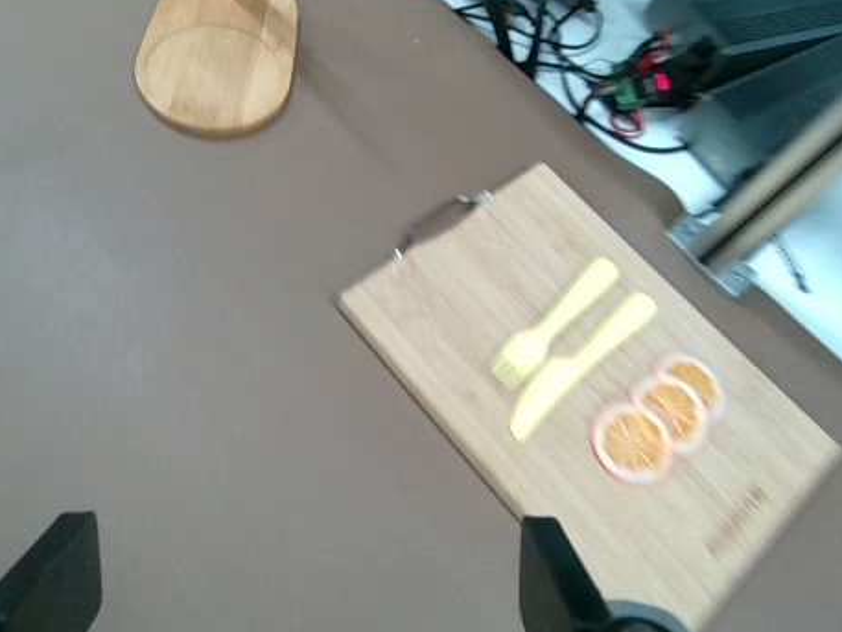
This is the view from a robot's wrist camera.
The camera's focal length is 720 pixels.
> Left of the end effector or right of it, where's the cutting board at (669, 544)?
right
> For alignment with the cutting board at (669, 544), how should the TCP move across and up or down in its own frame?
0.226 m right / 0.143 m down
